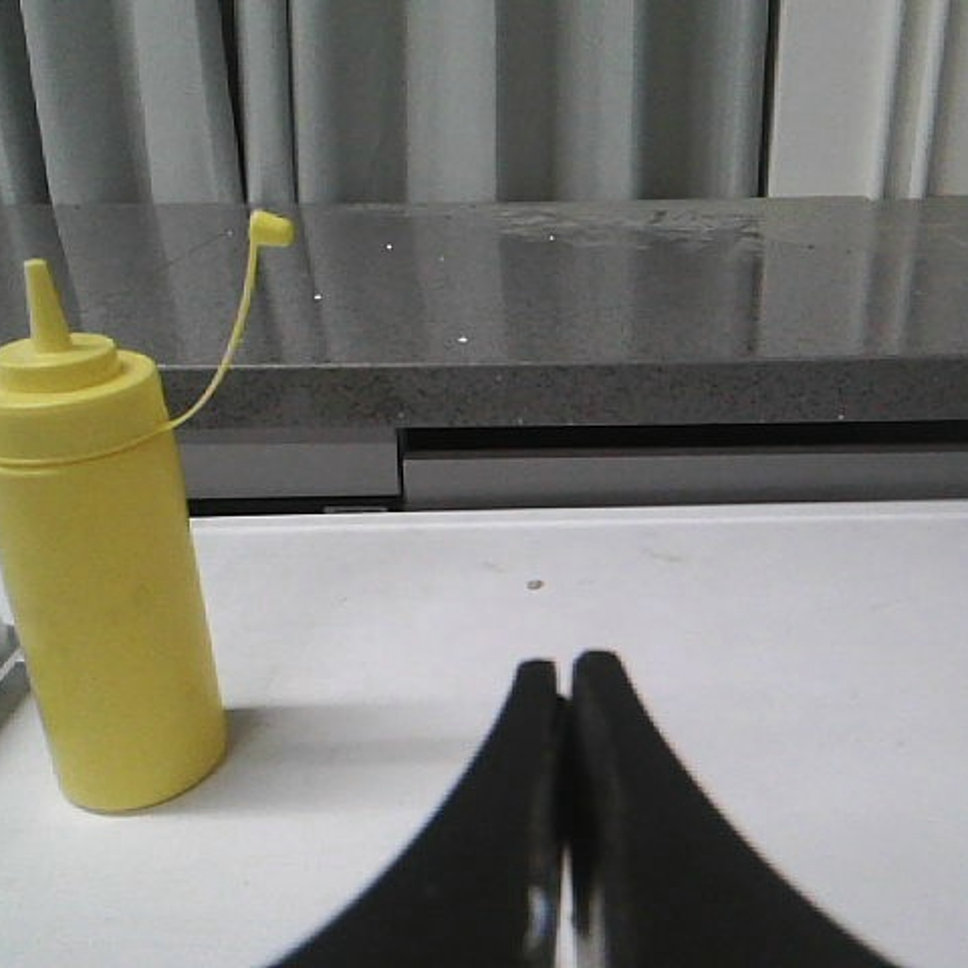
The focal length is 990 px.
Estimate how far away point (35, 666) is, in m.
0.35
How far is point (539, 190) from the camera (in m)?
1.20
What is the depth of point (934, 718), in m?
0.42
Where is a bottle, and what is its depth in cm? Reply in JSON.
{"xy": [73, 454], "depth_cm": 31.4}
